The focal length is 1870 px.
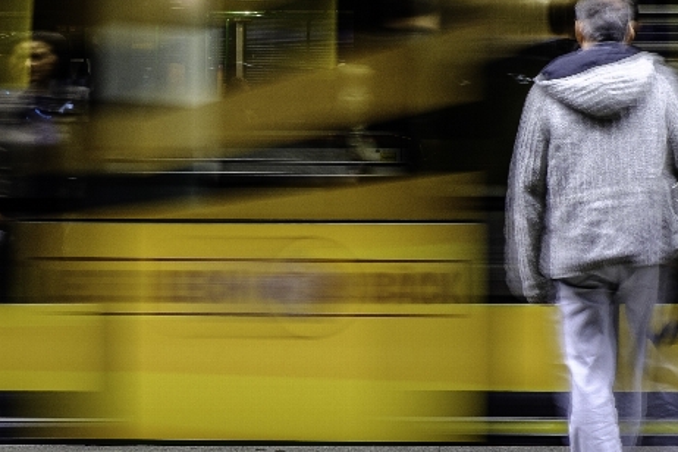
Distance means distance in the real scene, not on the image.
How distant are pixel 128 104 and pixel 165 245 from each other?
58cm

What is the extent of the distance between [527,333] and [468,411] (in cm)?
39

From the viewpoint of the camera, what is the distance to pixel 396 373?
737 centimetres

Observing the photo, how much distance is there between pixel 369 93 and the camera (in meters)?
7.33

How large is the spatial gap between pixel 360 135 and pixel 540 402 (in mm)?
1269

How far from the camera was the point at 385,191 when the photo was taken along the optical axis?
7317 millimetres

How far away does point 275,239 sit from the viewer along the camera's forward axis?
24.0 feet

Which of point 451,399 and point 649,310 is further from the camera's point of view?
point 451,399

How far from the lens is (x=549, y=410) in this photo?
739cm

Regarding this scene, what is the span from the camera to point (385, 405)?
291 inches

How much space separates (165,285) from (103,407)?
1.82ft

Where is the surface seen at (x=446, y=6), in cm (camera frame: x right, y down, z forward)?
(42, -86, 735)

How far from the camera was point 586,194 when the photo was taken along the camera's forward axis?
227 inches

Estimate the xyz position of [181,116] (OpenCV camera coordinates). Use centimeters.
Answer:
(-62, -43, 737)

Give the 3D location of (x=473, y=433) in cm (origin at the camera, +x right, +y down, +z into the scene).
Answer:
(53, 82, 741)

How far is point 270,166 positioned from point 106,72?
75 centimetres

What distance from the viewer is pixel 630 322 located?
5950 millimetres

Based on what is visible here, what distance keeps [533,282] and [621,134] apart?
538mm

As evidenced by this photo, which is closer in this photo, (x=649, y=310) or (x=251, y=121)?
(x=649, y=310)

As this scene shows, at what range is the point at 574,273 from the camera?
578 centimetres

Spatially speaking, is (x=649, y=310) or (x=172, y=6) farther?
(x=172, y=6)
